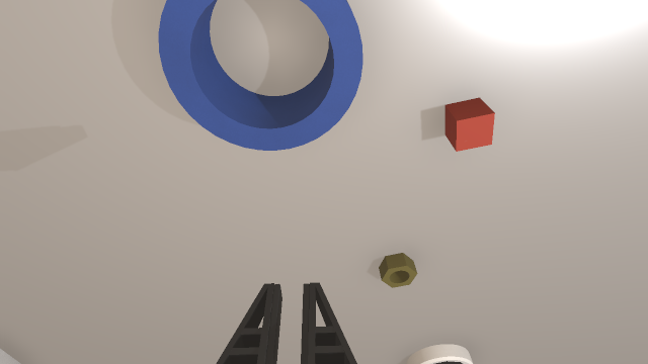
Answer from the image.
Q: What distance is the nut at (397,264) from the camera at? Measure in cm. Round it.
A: About 35 cm
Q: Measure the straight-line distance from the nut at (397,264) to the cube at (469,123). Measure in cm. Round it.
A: About 16 cm
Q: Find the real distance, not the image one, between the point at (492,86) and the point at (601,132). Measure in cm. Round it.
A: About 11 cm
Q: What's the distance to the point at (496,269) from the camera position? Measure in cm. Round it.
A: About 38 cm
